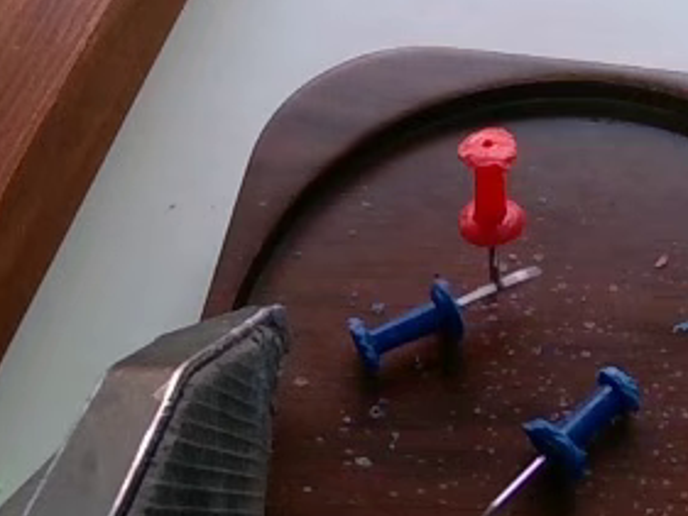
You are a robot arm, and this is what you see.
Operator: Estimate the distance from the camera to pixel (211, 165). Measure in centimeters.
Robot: 13.7 cm.
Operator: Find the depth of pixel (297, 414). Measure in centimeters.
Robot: 11.1 cm.
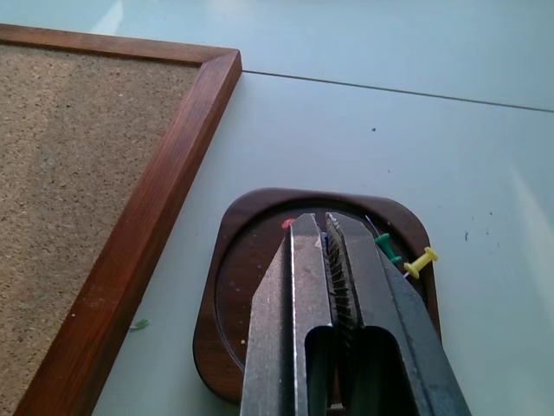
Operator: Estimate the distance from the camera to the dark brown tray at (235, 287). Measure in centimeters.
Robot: 13.5 cm.
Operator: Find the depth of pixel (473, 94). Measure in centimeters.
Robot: 20.6 cm.
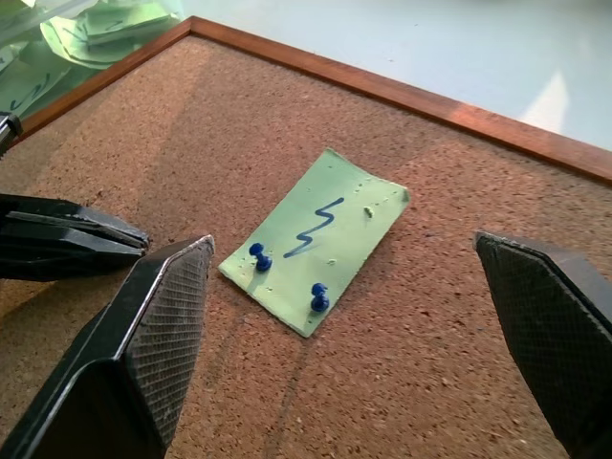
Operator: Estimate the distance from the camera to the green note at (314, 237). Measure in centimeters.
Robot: 17.1 cm.
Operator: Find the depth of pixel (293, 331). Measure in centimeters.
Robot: 14.7 cm.
